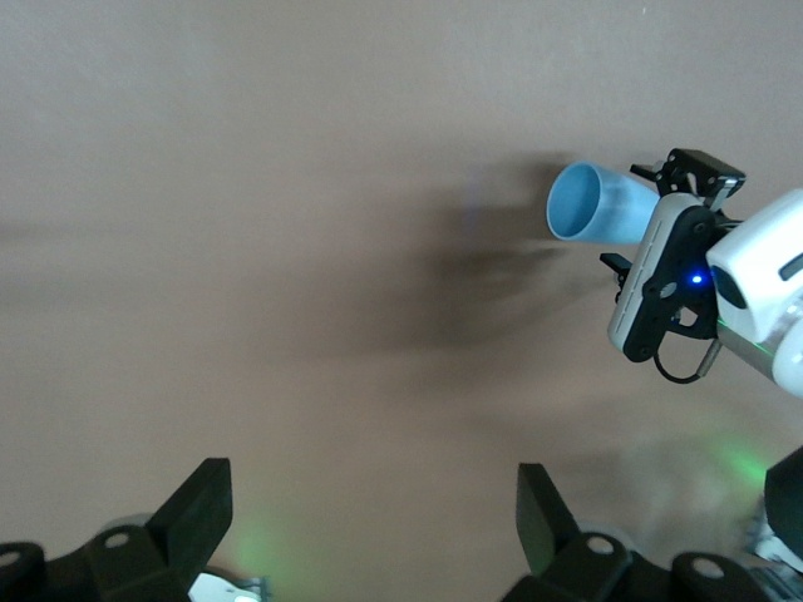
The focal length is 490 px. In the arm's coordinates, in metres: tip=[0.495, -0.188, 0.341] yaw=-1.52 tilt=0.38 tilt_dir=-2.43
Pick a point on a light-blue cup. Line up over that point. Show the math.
Light-blue cup: pixel (595, 203)
Going straight down, the gripper lands at: (310, 243)
Gap right in the picture ≈ 0.277 m
Gap up in the picture ≈ 0.031 m
Picture right, in the arm's axes = (cos(yaw), sin(yaw)) = (cos(-1.52), sin(-1.52)) = (0.051, -0.999)
Picture up, in the arm's axes = (-sin(yaw), cos(yaw)) = (0.999, 0.051)
Move = gap right × picture right + gap up × picture up = 0.277 × (0.051, -0.999) + 0.031 × (0.999, 0.051) = (0.045, -0.275) m
New position = tip + move = (0.495, -0.188) + (0.045, -0.275) = (0.540, -0.463) m
Length of the move = √(0.045² + (-0.275)²) = 0.279 m
Lined up before moving (within 0.02 m)? 0.279 ≥ 0.02, so no
